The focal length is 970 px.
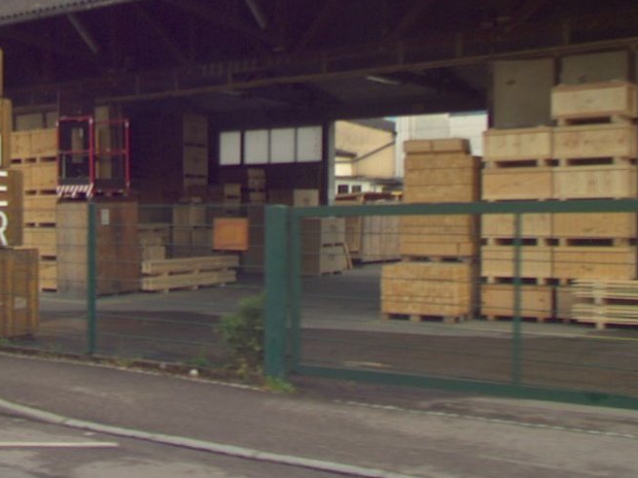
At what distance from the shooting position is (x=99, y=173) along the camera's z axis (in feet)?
64.5

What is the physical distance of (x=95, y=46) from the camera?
20519mm

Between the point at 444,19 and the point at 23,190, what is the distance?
8.24 meters

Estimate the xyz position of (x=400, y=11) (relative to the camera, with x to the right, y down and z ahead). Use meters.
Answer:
(1.39, -3.98, 18.03)

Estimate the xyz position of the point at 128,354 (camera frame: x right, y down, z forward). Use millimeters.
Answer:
(-2068, 1234, 10430)

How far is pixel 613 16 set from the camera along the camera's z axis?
15985 mm

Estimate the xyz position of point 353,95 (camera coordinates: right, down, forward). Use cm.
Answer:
(92, -409, 2908)

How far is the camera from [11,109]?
13205mm

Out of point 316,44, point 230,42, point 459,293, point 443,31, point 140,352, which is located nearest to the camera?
point 140,352

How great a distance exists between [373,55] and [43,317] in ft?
29.5

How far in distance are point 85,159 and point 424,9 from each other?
25.4ft

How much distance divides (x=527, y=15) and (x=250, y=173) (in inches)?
555

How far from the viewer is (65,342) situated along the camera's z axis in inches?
438

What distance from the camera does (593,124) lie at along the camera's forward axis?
50.6 ft

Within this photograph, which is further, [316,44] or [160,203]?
[160,203]

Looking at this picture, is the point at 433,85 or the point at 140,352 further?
the point at 433,85

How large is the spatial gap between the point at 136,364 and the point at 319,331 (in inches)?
82.2

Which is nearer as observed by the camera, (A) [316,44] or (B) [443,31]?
(B) [443,31]

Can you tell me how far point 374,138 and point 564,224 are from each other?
110 feet

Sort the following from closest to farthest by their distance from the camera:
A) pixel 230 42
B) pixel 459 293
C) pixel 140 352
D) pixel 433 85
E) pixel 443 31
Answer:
pixel 140 352 < pixel 459 293 < pixel 443 31 < pixel 230 42 < pixel 433 85

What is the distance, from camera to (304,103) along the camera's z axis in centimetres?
2995

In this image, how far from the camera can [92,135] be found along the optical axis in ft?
63.6

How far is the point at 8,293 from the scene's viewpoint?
12.6m
